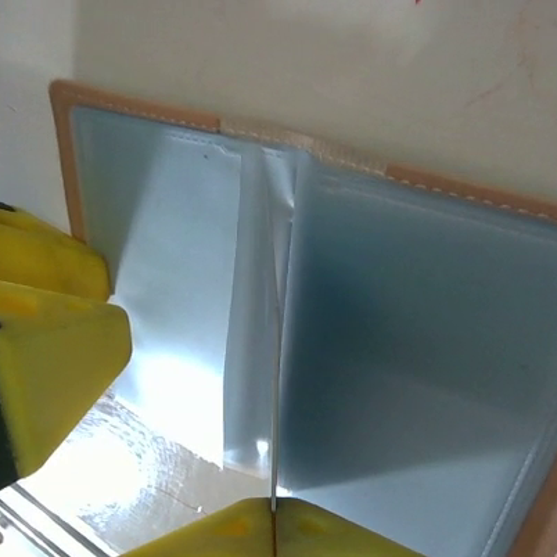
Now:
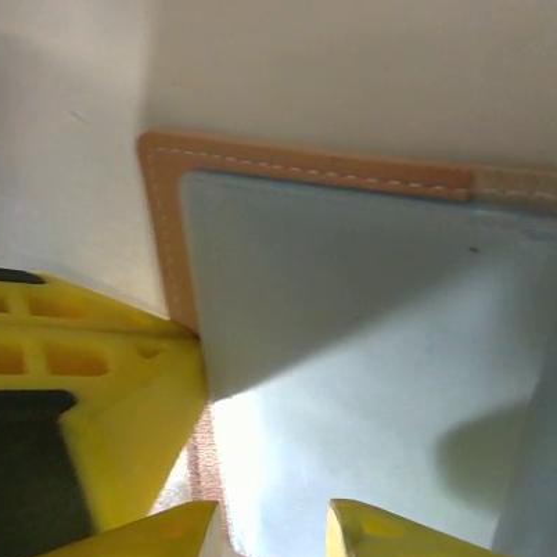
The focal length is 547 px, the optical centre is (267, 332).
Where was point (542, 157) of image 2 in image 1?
[250, 115]
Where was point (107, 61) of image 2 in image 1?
[38, 67]
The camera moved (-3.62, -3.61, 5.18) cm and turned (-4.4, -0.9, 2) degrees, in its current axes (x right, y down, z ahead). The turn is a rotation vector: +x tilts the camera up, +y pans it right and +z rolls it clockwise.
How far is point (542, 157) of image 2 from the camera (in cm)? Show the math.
Match in image 1: (250, 115)
Lens distortion: small
With the camera's turn undone = (250, 115) rotated by (4.4, 0.9, -2) degrees = (250, 65)
Parallax in x = 250 − 542 = -292 px
Pixels from centre = 250 − 267 = -17 px
Depth = (focal length × move right − pixels from centre × move ahead) / parallax = (547 × (-3.62) − (-17) × 5.18) / (-292) = (-1980.14 − (-88.06)) / (-292) = -1892.08 / (-292) = 6.5 cm
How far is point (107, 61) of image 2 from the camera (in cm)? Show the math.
Match in image 1: (38, 67)
Lens distortion: small
With the camera's turn undone = (38, 67) rotated by (4.4, 0.9, -2) degrees = (29, 24)
Parallax in x = 29 − 107 = -78 px
Pixels from centre = 29 − 267 = -238 px
Depth = (focal length × move right − pixels from centre × move ahead) / parallax = (547 × (-3.62) − (-238) × 5.18) / (-78) = (-1980.14 − (-1232.84)) / (-78) = -747.3 / (-78) = 9.6 cm
